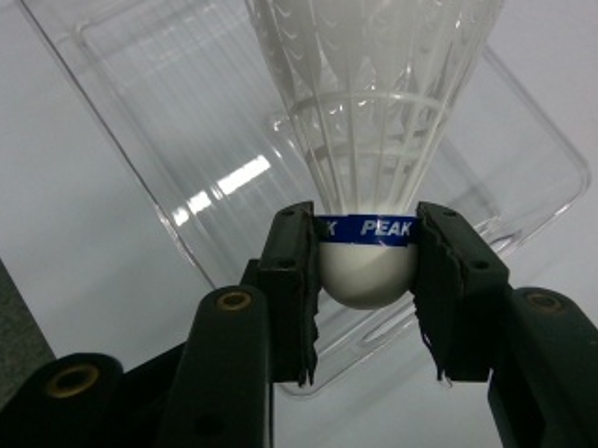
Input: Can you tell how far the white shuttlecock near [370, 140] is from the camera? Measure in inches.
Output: 3.4 inches
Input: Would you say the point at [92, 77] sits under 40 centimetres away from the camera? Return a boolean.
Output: true
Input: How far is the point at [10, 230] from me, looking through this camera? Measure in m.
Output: 0.235 metres
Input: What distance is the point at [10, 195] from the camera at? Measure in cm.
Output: 23.8 centimetres
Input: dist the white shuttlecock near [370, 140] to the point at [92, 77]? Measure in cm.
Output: 22.7 centimetres
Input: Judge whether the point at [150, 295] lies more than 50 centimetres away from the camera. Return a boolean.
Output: false
